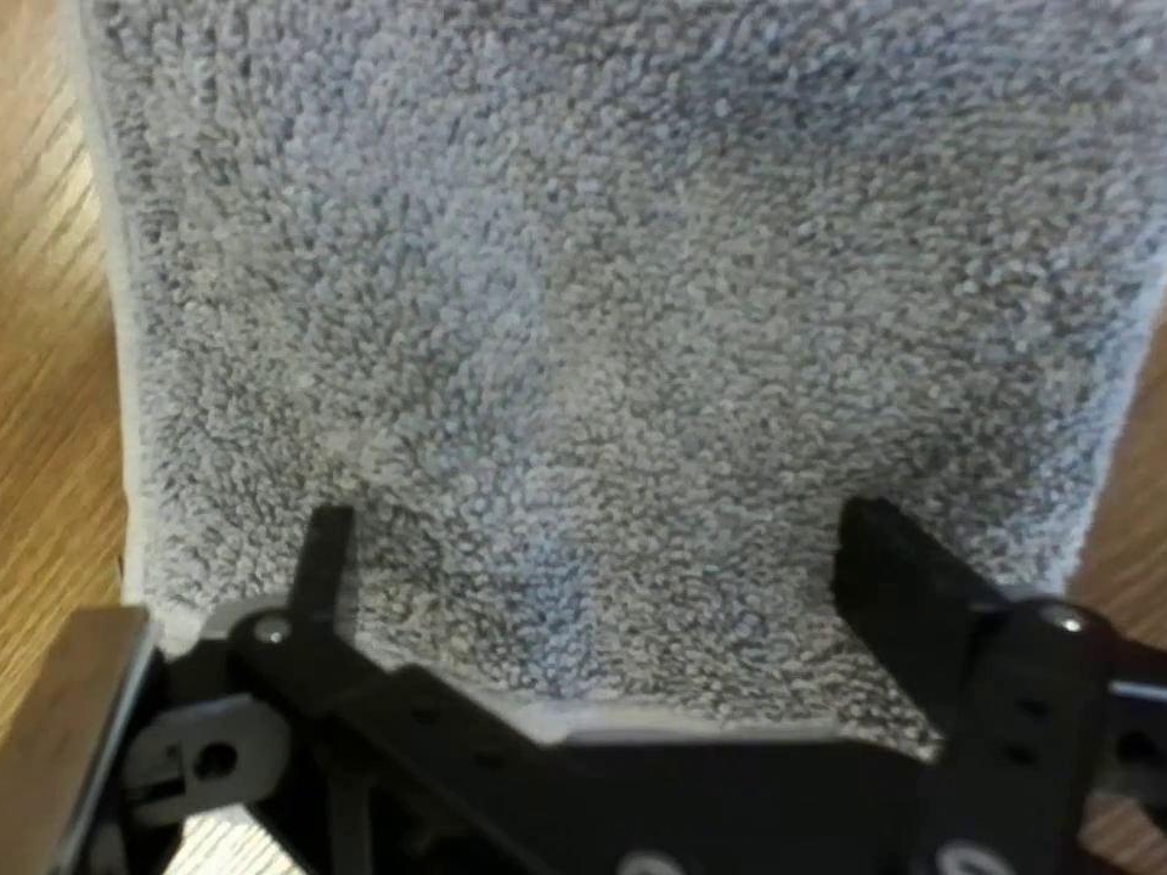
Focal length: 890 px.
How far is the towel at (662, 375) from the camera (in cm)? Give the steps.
Physical size ≈ 18.9 cm
Edges: (120, 375), (1136, 375)
Size in pixels = 1136 − 120 = 1016 px
Depth = focal length × physical size ÷ size in pixels = 890 × 18.9 ÷ 1016 = 16.6 cm
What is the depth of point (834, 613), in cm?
17.5
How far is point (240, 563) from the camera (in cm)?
18.5
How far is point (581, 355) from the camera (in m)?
0.167
